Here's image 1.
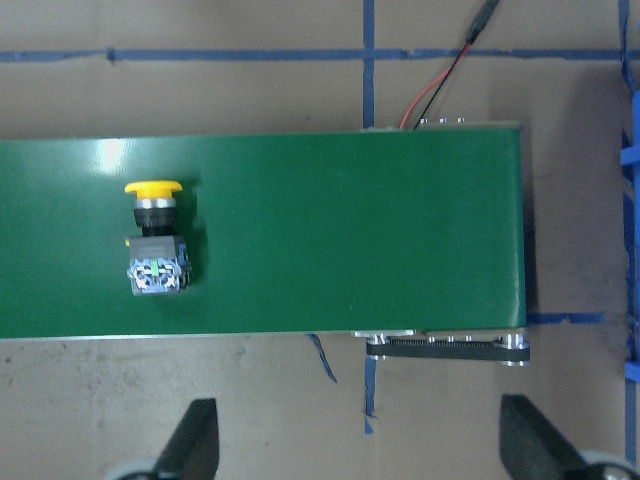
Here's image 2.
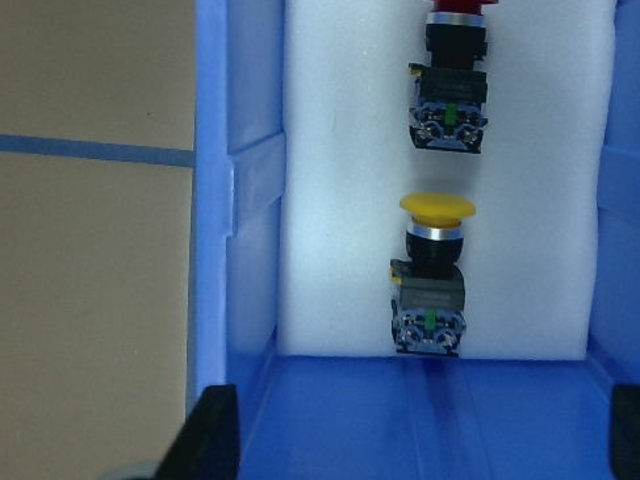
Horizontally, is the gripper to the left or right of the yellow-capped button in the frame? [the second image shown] Left
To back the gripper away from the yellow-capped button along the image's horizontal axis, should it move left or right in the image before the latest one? Right
